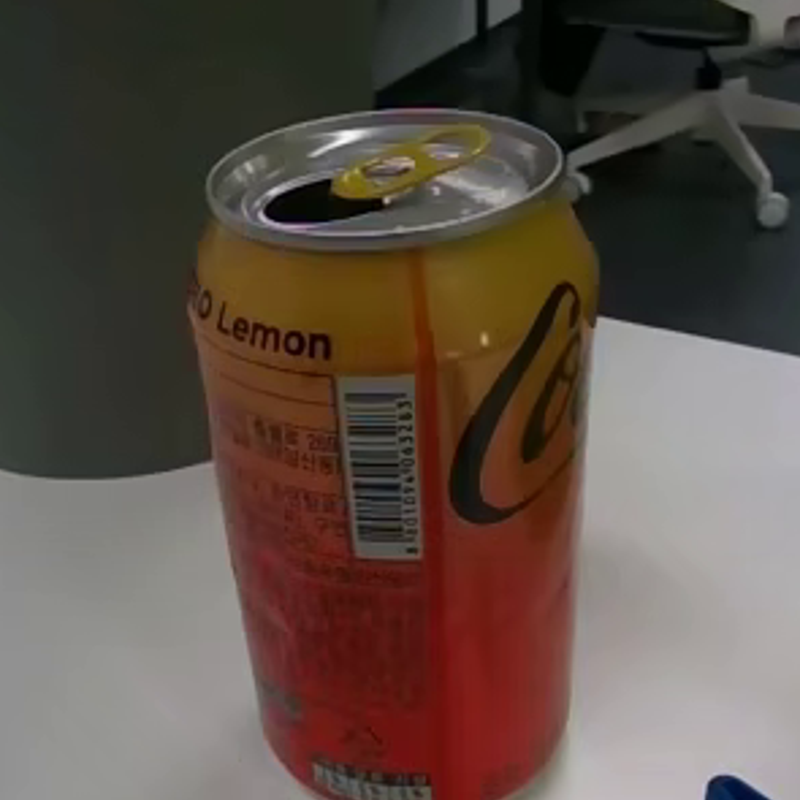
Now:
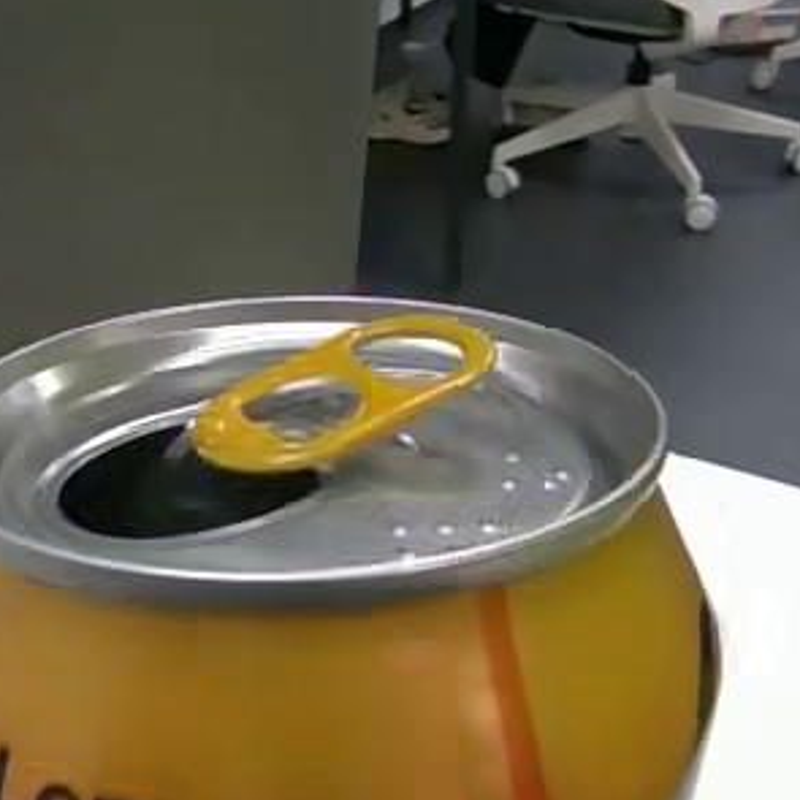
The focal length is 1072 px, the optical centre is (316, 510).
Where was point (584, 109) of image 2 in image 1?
[655, 114]
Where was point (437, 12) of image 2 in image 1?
[510, 28]
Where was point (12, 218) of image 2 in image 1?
[137, 124]
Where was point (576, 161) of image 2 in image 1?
[648, 165]
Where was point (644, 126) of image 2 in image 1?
[714, 128]
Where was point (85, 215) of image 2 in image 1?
[183, 122]
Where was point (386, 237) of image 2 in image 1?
hidden
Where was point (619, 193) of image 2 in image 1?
[691, 195]
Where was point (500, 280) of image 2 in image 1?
hidden
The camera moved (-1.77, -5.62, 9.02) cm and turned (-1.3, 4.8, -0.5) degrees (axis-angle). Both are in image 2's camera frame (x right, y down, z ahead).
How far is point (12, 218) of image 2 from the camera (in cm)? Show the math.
In image 1: (137, 124)
Lens distortion: small
Without the rotation = (137, 124) rotated by (1.3, -4.8, 0.5) degrees = (45, 87)
Disparity in y = 87 - 218 = -131 px
Pixels from centre = 87 - 510 = -423 px
Depth = (focal length * move down - pixels from centre * move ahead) / disparity = (1072 * (-5.62) - (-423) * 9.02) / (-131) = (-6024.64 - (-3815.46)) / (-131) = -2209.18 / (-131) = 16.9 cm
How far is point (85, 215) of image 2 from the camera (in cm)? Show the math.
In image 1: (183, 122)
Lens distortion: small
Without the rotation = (183, 122) rotated by (1.3, -4.8, 0.5) degrees = (93, 87)
Disparity in y = 87 - 215 = -128 px
Pixels from centre = 87 - 510 = -423 px
Depth = (focal length * move down - pixels from centre * move ahead) / disparity = (1072 * (-5.62) - (-423) * 9.02) / (-128) = (-6024.64 - (-3815.46)) / (-128) = -2209.18 / (-128) = 17.3 cm
